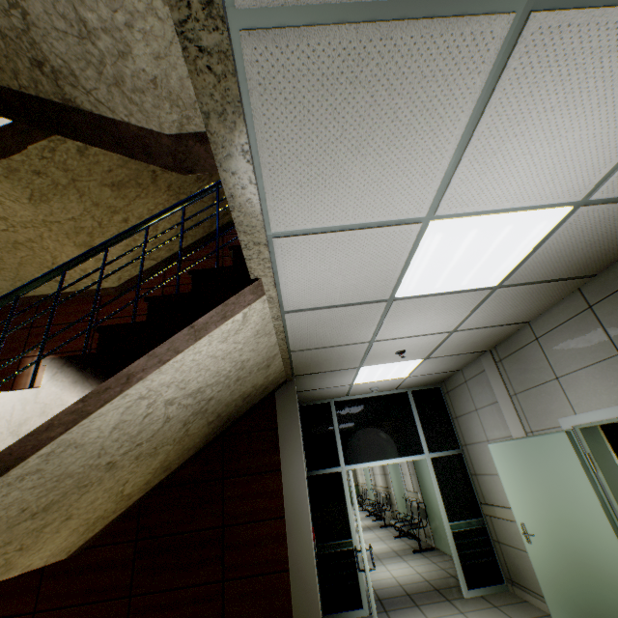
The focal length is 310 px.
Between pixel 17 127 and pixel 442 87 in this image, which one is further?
pixel 17 127

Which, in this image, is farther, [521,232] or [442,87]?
[521,232]

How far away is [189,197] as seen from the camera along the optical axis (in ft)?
8.32

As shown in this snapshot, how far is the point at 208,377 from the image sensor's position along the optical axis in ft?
8.50

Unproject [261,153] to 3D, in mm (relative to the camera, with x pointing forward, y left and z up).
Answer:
(1383, 214, 698)

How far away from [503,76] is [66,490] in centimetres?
363

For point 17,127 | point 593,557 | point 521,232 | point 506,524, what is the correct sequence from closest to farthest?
point 521,232 → point 17,127 → point 593,557 → point 506,524

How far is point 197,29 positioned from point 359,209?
108 centimetres

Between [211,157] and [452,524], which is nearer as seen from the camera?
[211,157]

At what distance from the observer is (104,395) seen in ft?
6.02

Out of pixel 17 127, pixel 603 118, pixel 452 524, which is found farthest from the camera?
pixel 452 524

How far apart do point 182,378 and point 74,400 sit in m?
0.70

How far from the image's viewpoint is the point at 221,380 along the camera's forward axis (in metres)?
2.84

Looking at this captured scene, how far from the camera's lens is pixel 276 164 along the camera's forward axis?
1.44 meters

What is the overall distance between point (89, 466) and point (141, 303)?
325cm

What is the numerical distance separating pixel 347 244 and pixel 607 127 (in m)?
1.39

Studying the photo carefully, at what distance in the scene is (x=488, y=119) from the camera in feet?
4.54

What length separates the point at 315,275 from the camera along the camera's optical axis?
2.29 m

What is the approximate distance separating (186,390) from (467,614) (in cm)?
517

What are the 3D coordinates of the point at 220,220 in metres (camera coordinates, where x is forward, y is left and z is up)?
(5.48, 1.57, 1.57)

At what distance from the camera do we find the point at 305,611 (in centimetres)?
328

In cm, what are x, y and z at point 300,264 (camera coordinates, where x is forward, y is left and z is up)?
(215, 6, 31)

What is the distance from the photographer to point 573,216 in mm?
2082
